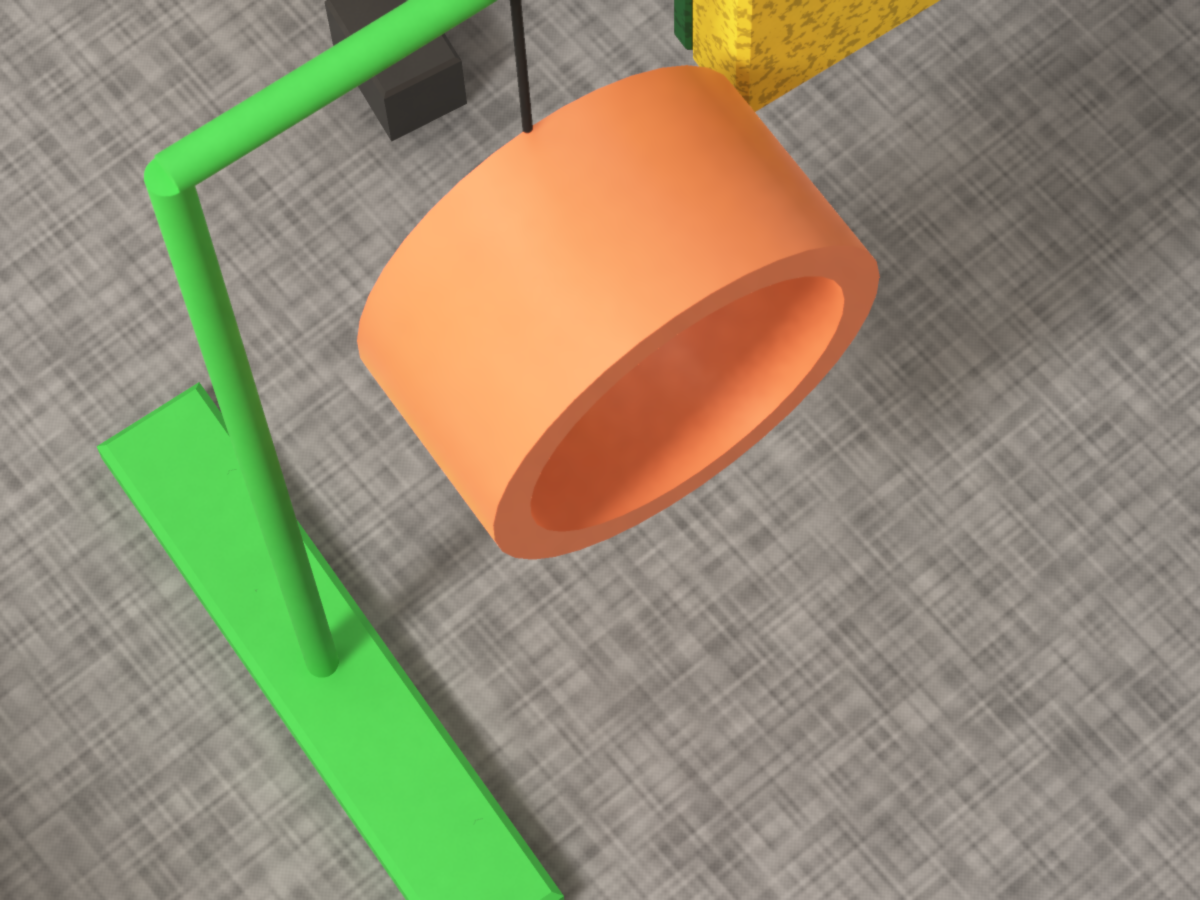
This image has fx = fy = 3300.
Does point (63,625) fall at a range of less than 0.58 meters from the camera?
no
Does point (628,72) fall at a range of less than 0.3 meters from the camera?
no
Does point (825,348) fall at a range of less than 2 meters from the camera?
yes
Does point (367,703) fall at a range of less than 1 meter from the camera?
yes
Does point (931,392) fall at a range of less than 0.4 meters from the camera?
no
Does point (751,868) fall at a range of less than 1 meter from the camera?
yes
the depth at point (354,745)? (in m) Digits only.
0.780
